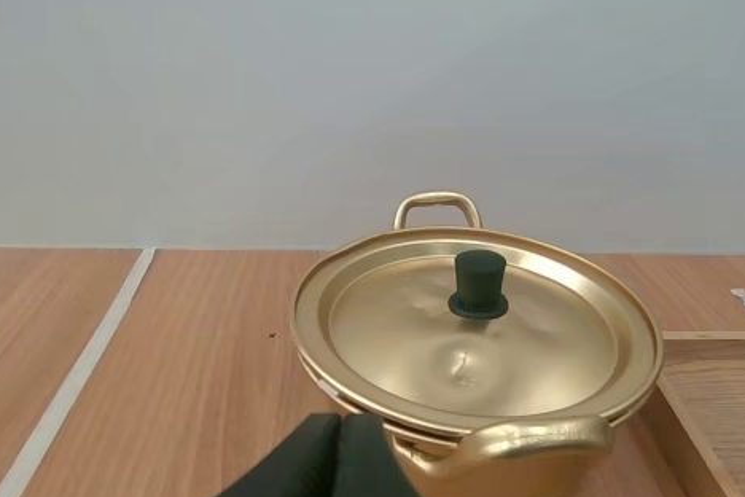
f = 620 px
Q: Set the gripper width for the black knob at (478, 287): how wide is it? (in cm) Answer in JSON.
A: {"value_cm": 2.0}
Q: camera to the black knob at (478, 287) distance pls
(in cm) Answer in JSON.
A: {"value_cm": 27.3}
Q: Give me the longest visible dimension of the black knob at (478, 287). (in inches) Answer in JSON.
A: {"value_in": 1.2}
